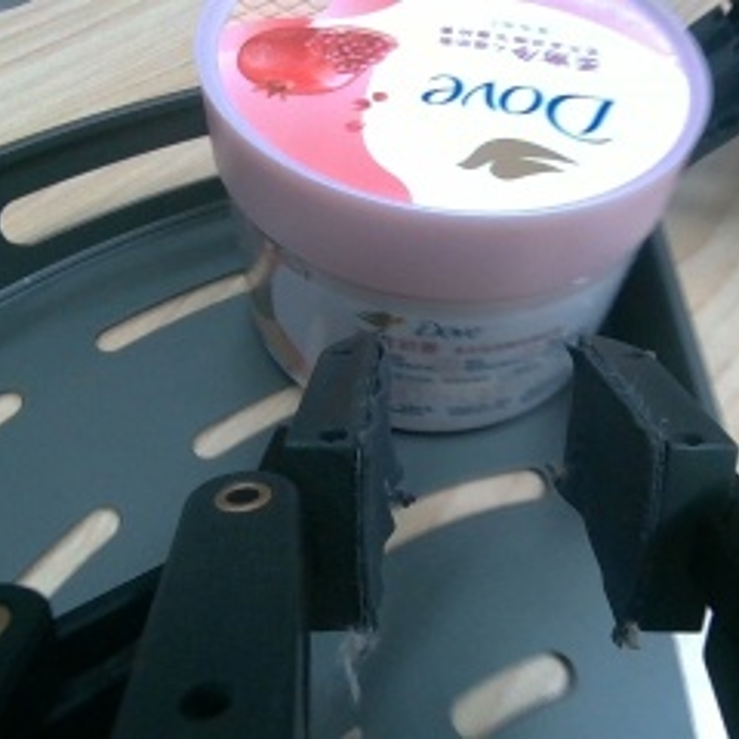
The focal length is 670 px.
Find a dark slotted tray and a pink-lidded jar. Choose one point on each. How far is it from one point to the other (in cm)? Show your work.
Dark slotted tray: pixel (494, 601), depth: about 13.9 cm
Pink-lidded jar: pixel (454, 137), depth: about 11.2 cm
Gap across the image: about 8.8 cm
Depth gap = 13.9 - 11.2 = 2.7 cm
Total distance = sqrt(gap across the image^2 + depth gap^2) = sqrt(8.8^2 + 2.7^2) = 9.2 cm
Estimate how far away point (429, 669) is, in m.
0.131
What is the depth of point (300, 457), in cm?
7.4
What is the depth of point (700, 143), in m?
0.194
